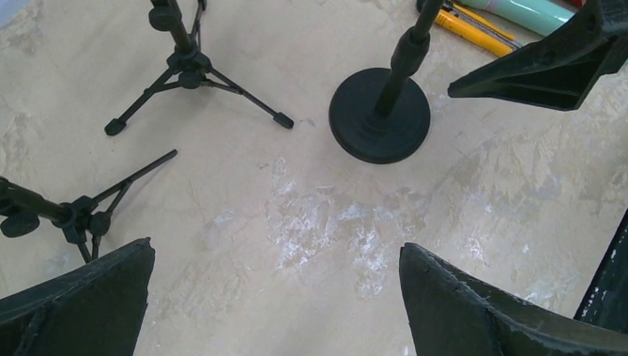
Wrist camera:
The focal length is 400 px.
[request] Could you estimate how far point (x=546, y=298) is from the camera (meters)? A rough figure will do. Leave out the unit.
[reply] 0.41
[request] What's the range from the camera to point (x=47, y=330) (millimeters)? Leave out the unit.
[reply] 80
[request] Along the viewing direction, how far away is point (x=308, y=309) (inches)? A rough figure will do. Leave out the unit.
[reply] 16
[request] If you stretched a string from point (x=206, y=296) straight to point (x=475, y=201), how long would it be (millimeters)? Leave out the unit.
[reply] 295
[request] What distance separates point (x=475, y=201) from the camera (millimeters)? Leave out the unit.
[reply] 433
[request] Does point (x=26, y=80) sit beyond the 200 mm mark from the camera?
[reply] yes
